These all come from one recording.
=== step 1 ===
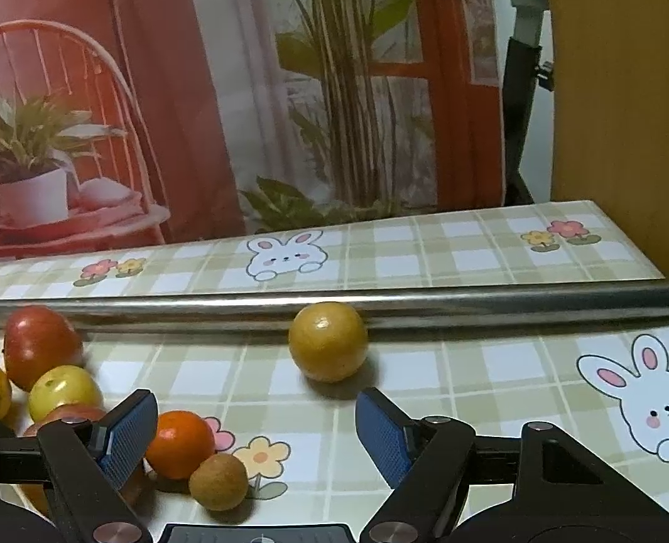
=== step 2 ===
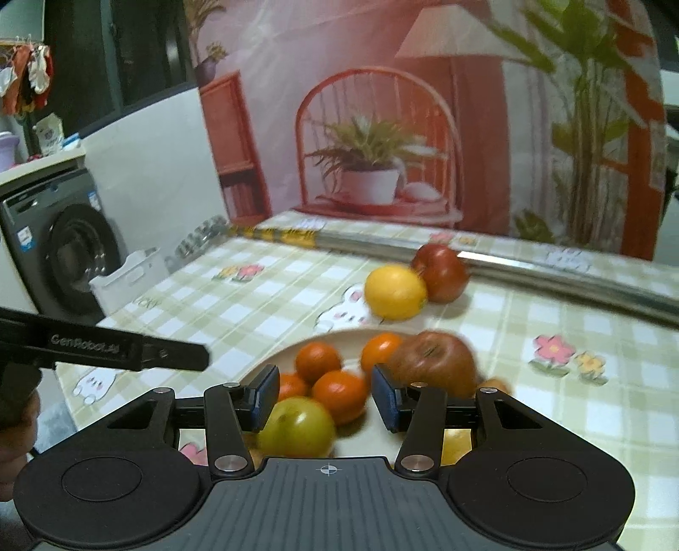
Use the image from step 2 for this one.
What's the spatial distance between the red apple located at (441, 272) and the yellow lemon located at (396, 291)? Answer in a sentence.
That's roughly 5.3 centimetres.

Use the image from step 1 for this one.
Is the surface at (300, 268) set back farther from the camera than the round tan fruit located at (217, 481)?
Yes.

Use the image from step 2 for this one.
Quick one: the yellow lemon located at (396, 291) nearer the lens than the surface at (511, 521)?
No.

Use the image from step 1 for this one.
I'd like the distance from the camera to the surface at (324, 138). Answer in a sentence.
I'd estimate 61.9 centimetres.

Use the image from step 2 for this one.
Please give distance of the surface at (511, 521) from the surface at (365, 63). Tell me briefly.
Roughly 75.7 centimetres in a straight line.

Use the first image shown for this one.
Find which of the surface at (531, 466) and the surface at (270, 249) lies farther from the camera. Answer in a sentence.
The surface at (270, 249) is deeper.

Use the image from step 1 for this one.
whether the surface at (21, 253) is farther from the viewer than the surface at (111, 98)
Yes.

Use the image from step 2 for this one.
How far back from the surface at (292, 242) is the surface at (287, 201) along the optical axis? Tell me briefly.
Roughly 34.3 centimetres farther from the camera.

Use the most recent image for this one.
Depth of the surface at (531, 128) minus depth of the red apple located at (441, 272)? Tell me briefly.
Just about 17.2 centimetres.

